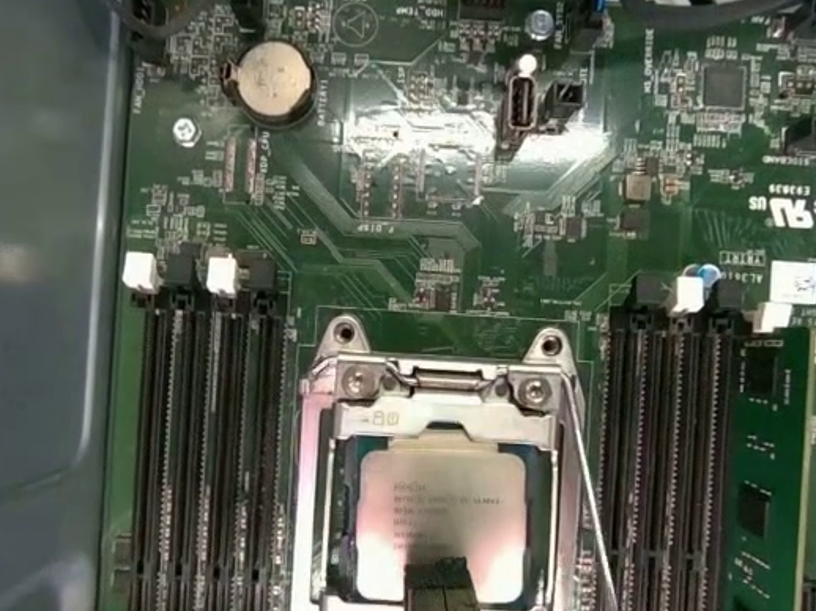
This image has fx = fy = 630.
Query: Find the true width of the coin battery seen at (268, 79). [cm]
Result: approx. 2.4 centimetres
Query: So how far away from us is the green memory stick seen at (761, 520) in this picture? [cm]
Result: approx. 14.9 centimetres
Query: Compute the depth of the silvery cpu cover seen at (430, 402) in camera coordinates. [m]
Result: approx. 0.163 metres
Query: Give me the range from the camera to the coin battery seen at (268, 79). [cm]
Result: approx. 16.4 centimetres
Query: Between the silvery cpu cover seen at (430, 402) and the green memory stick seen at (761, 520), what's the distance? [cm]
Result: approx. 8.5 centimetres
